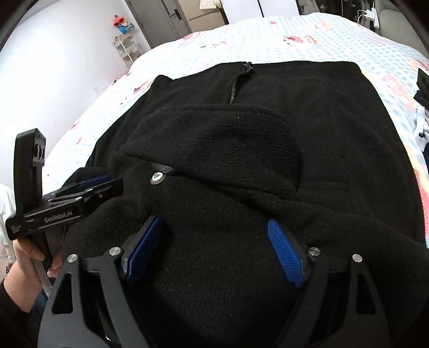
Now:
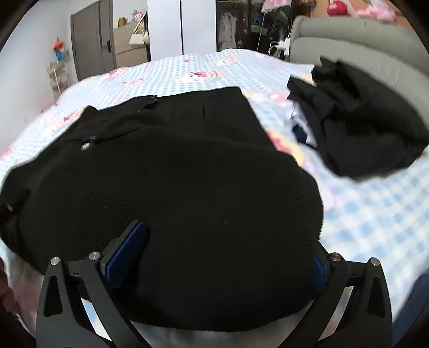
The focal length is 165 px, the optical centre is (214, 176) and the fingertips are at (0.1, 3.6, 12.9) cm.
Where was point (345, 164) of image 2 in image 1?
out of view
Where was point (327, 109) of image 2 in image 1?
out of view
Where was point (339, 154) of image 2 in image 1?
out of view
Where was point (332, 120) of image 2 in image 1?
out of view
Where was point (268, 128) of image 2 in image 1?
[404, 139]
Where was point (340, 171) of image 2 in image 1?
out of view
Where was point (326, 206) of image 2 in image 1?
out of view
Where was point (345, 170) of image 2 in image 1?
out of view
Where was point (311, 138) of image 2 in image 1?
out of view
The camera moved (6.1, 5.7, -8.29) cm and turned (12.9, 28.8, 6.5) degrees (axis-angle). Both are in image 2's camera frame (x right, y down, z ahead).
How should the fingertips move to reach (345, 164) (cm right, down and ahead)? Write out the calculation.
In image 1: out of view, so can't triangulate
Estimated depth ≈ 18.3 cm
Right of the camera ≈ 19.0 cm
Down from the camera ≈ -1.7 cm
Offset = (right, down, depth) - fingertips = (19.0, -1.7, 18.3) - (0.1, 3.6, 12.9) = (18.9, -5.3, 5.4) cm
Between the fingers? no
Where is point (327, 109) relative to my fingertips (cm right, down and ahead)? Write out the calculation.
In image 1: out of view, so can't triangulate
Estimated depth ≈ 20.3 cm
Right of the camera ≈ 18.2 cm
Down from the camera ≈ -10.7 cm
Offset = (right, down, depth) - fingertips = (18.2, -10.7, 20.3) - (0.1, 3.6, 12.9) = (18.1, -14.3, 7.4) cm
Between the fingers? no
